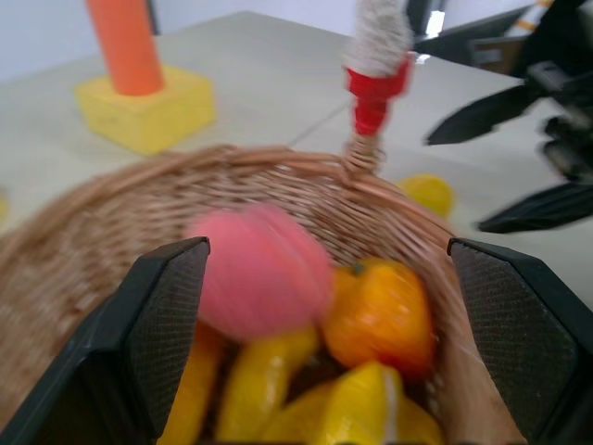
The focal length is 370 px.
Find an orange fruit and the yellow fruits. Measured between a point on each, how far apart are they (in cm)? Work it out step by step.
Orange fruit: pixel (383, 316), depth ~ 16.0 cm
Yellow fruits: pixel (263, 381), depth ~ 16.0 cm
Gap across the image ~ 6.0 cm
Depth gap = 16.0 - 16.0 = 0.0 cm
Total distance = sqrt(gap across the image**2 + depth gap**2) = sqrt(6.0**2 + 0.0**2) = 6.0 cm
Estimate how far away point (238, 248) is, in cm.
16.2
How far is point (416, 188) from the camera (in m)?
0.284
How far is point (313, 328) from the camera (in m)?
0.180
